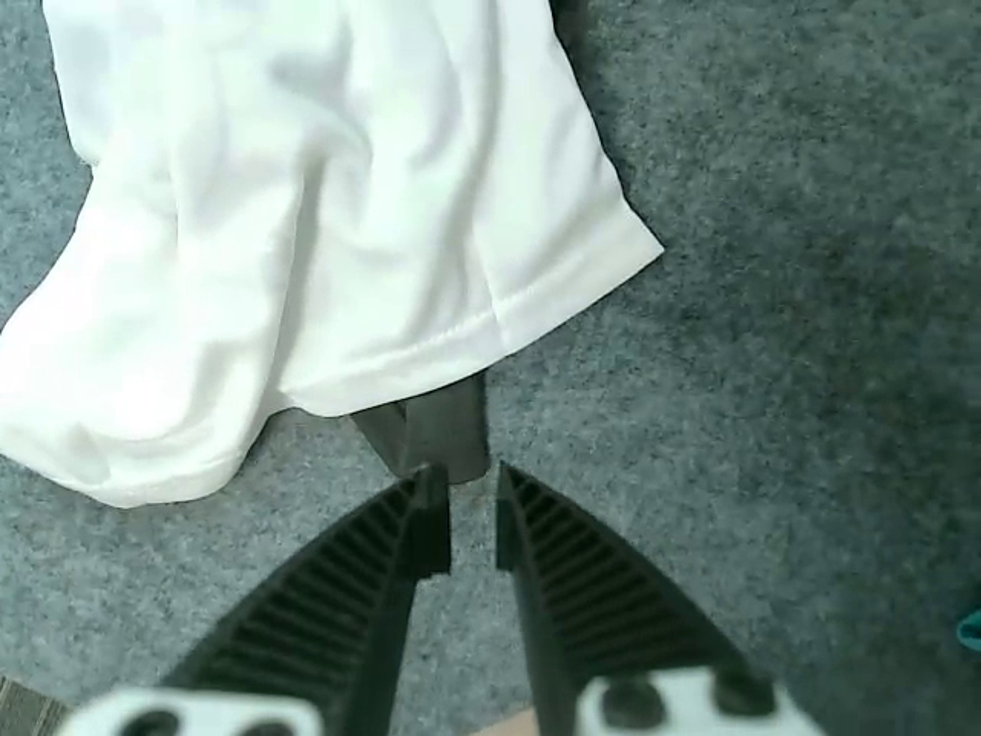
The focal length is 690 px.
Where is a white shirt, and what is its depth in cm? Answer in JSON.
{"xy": [307, 215], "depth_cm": 21.0}
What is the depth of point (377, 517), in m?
0.115
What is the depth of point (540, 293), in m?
0.235
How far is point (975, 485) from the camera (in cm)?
24.4
